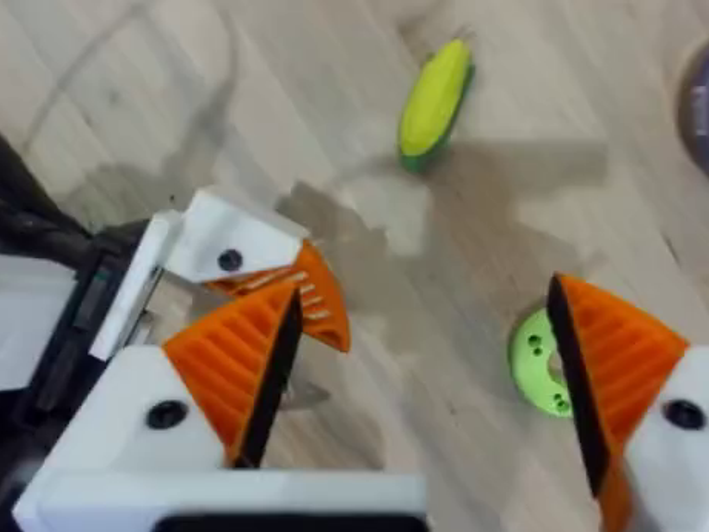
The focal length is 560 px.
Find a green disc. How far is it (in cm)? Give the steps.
Pixel: (532, 351)
Edge pixels: (524, 321), (547, 412)
Size in pixels = sqrt((547 - 524)**2 + (412 - 321)**2) = 94 px
Real size ~ 7.3 cm
Depth = focal length * real size / size in pixels = 560 * 7.3 / 94 = 43.5 cm
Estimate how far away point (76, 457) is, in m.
0.123
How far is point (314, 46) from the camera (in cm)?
40.6
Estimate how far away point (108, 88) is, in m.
0.413
